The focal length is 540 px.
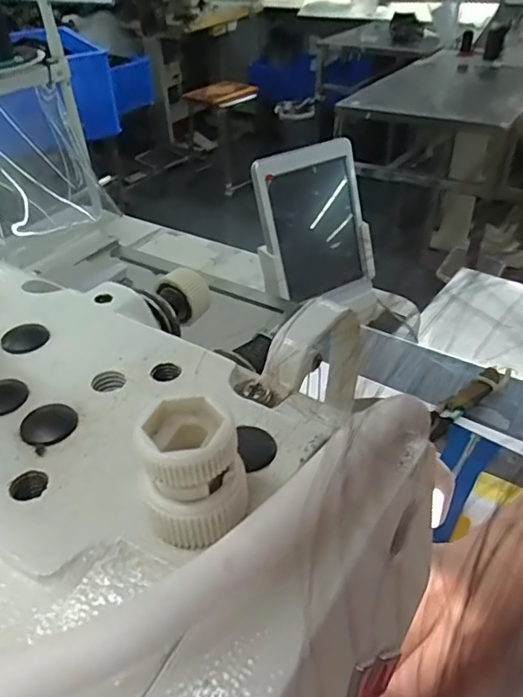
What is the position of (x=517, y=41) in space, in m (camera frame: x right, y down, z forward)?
(0.818, -0.979, 1.764)

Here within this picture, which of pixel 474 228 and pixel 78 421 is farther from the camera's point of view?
pixel 474 228

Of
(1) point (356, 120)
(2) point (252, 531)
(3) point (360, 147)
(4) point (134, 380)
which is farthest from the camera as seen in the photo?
(3) point (360, 147)

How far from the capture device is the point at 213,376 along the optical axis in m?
0.13

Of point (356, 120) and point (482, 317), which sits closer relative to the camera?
point (482, 317)

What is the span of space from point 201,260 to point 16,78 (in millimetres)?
385

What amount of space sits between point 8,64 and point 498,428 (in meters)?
0.79

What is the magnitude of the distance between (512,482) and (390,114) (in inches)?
57.21

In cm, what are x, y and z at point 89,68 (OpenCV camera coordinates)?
(-42.5, -69.0, 135.3)

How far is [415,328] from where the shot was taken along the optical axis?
2.568 ft

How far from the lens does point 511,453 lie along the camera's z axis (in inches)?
17.30

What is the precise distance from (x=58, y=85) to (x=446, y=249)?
78.26 inches

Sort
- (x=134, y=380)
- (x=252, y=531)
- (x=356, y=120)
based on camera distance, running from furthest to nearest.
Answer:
1. (x=356, y=120)
2. (x=134, y=380)
3. (x=252, y=531)

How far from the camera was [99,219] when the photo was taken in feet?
3.29

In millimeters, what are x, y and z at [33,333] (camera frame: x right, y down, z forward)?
(-62, -4, 148)

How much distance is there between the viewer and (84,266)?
0.74 m

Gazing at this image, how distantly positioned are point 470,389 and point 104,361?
1.347 feet

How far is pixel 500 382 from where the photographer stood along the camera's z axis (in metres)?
0.49

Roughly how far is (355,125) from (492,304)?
919mm

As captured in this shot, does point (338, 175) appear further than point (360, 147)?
No

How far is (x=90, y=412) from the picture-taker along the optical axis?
0.408 feet

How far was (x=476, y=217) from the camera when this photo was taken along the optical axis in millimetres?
2389

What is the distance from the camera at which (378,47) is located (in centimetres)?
246.5
